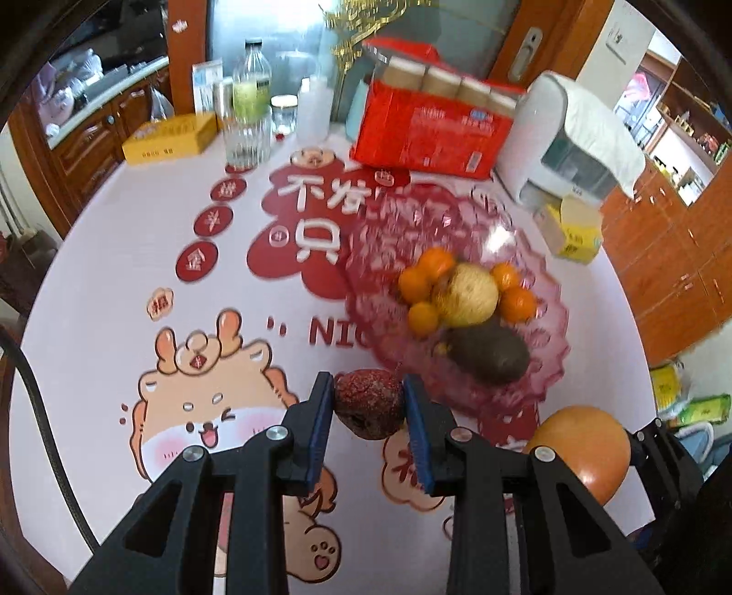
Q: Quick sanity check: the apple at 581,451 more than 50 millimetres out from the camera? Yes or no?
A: yes
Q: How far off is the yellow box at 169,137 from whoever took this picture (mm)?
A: 339
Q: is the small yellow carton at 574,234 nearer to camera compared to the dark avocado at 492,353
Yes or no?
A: no
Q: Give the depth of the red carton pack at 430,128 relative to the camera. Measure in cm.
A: 37.3
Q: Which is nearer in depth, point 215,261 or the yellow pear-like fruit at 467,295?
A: yellow pear-like fruit at 467,295
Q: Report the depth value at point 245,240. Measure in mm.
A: 316
